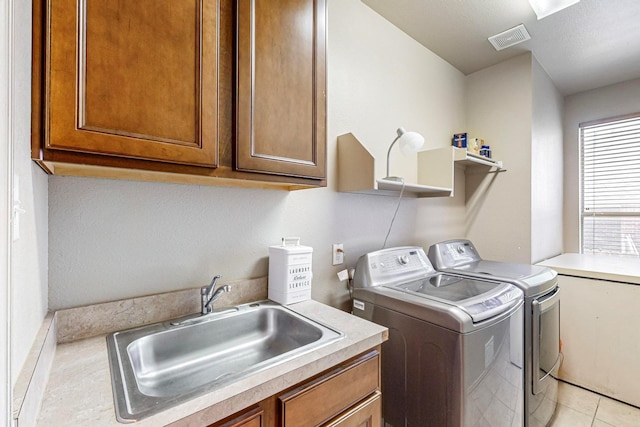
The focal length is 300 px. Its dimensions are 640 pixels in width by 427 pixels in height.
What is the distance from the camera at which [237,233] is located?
139 centimetres

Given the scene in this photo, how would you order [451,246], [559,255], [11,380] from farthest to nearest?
[559,255] → [451,246] → [11,380]

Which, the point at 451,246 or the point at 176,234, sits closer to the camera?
the point at 176,234

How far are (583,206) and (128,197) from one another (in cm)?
409

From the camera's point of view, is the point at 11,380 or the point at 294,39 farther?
the point at 294,39

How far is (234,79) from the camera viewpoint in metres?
1.04

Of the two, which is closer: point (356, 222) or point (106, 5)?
point (106, 5)

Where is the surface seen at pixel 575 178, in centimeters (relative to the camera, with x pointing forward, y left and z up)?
(318, -274, 38)

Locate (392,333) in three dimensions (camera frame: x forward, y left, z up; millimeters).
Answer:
(1457, -357, -590)

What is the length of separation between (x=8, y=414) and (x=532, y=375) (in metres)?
2.07

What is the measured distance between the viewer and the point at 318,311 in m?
1.30

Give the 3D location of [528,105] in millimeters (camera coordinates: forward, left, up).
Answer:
(2453, -1727, 895)

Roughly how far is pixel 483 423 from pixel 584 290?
1.60 meters

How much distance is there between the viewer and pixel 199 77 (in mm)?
953

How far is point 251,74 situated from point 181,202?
1.92 feet

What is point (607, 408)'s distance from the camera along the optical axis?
2033 mm

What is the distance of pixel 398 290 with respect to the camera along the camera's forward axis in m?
1.55

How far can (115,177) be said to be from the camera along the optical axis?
1.07 m

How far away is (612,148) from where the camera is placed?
2.98m

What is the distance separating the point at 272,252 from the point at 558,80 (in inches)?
131

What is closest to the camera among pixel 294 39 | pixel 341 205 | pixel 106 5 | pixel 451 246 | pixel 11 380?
pixel 11 380

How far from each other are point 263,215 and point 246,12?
838mm

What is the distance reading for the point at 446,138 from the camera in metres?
2.63
